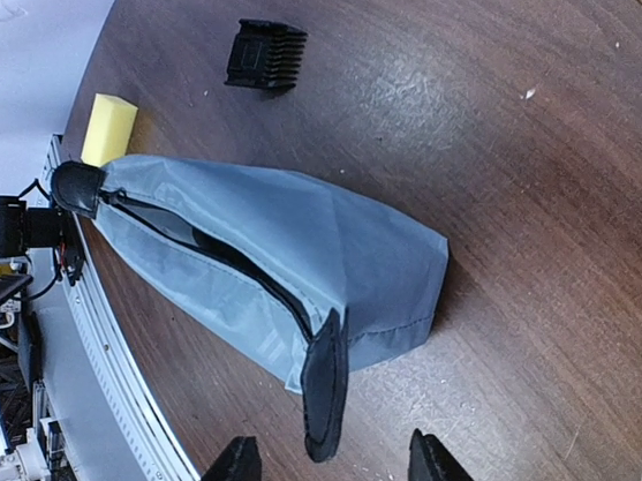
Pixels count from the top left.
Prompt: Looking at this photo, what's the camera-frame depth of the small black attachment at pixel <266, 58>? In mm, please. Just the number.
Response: 250

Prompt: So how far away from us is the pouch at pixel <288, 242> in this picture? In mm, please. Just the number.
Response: 125

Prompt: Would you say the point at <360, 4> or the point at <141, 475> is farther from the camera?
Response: point at <141, 475>

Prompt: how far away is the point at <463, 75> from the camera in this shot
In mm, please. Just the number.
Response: 181

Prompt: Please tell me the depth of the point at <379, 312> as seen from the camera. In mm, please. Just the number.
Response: 126

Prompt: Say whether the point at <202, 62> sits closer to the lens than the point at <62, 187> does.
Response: no

